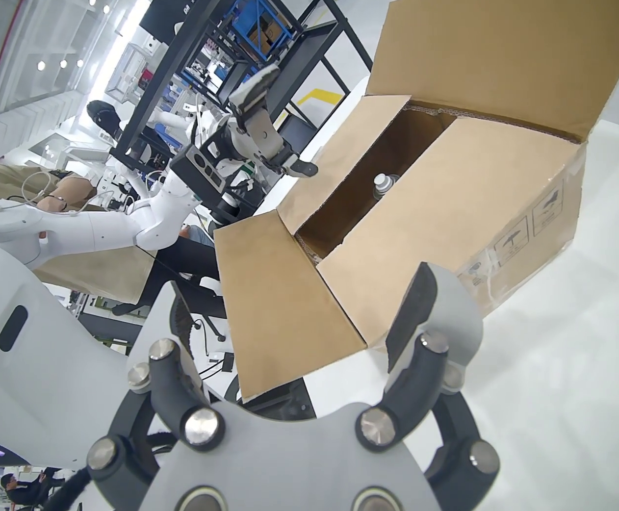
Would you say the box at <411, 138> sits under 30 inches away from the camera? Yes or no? Yes
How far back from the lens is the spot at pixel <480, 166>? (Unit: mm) 209
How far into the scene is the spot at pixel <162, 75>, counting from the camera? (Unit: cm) 64.5
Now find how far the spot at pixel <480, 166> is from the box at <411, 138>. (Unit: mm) 187
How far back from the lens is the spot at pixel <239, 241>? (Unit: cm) 36.0
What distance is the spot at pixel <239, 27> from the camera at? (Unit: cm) 268.3
